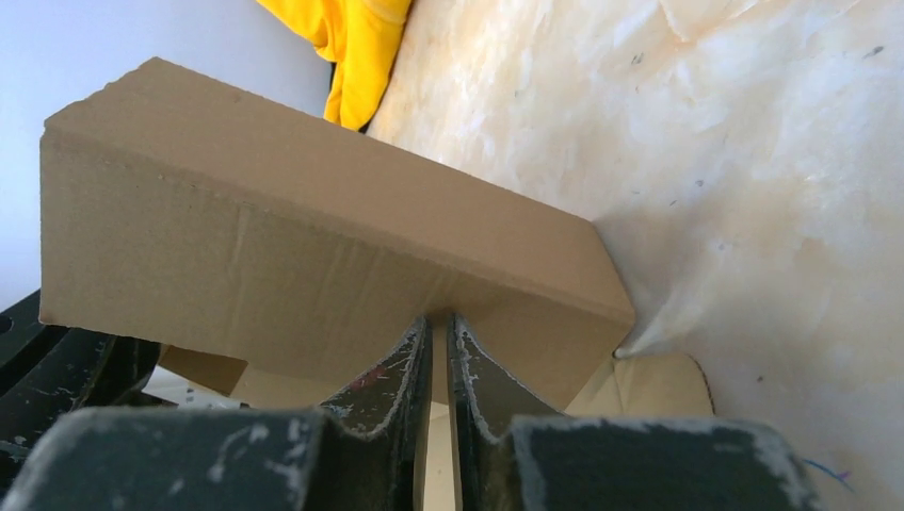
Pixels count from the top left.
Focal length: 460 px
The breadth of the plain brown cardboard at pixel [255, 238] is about 9 cm.
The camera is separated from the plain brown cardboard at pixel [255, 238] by 12 cm.
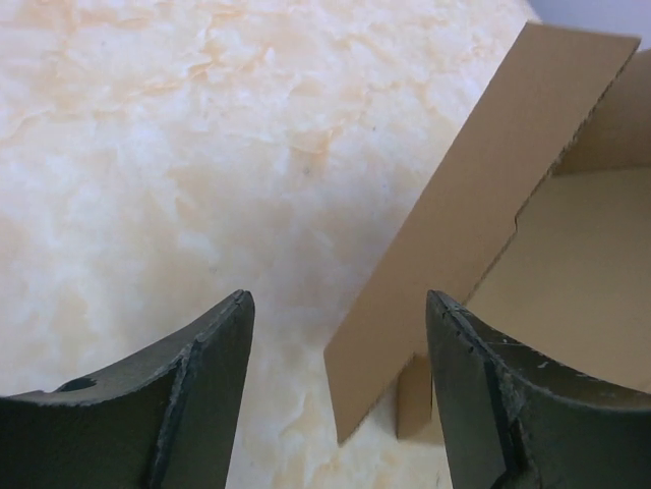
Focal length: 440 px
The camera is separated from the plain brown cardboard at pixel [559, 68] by 15 cm.
